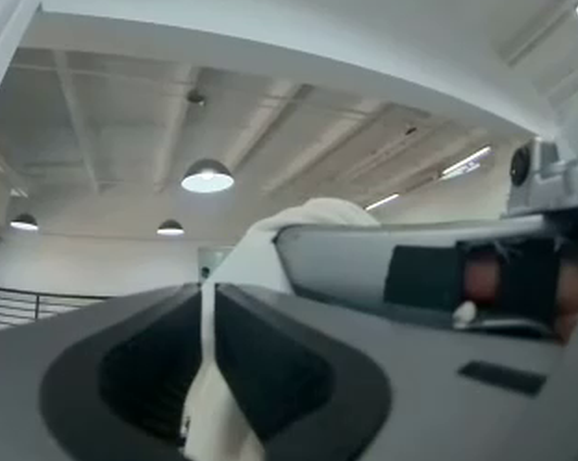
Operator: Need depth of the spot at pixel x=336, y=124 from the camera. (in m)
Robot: 4.55 m.
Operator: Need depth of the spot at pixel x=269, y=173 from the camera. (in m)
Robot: 6.14 m.
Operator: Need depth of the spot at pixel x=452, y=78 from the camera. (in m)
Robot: 1.85 m.
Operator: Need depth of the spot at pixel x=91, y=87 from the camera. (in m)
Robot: 2.44 m.
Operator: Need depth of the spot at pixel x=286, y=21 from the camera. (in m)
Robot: 1.11 m.
